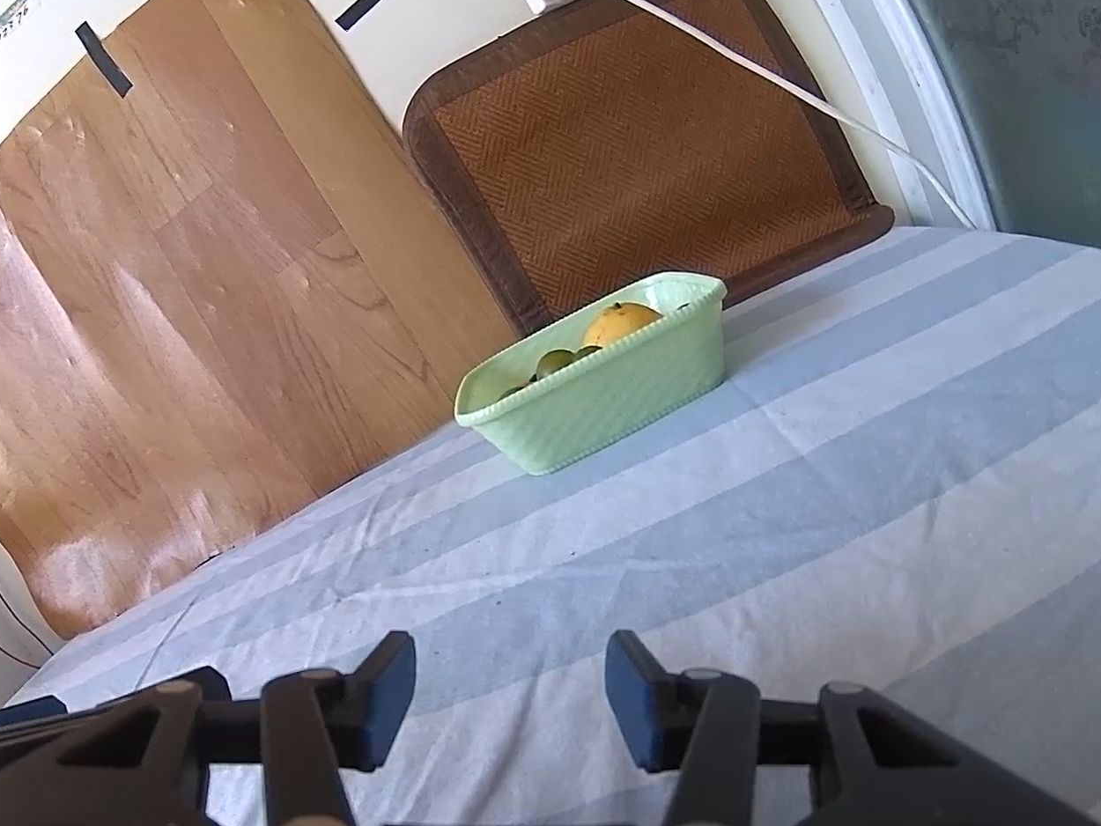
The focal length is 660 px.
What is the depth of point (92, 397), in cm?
65.8
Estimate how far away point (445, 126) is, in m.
0.518
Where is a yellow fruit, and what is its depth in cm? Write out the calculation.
Pixel: (617, 320)
Opposite edges: (583, 338), (647, 306)
Apparent size = √((647 − 583)² + (338 − 306)²) = 72 px
Actual size ≈ 4.3 cm
Depth = focal length × actual size / apparent size = 660 × 4.3 / 72 = 39.4 cm
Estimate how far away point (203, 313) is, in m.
0.619
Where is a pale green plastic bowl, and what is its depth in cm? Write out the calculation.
Pixel: (583, 408)
Opposite edges: (483, 435), (720, 311)
Apparent size = √((720 − 483)² + (435 − 311)²) = 267 px
Actual size ≈ 14.8 cm
Depth = focal length × actual size / apparent size = 660 × 14.8 / 267 = 36.6 cm
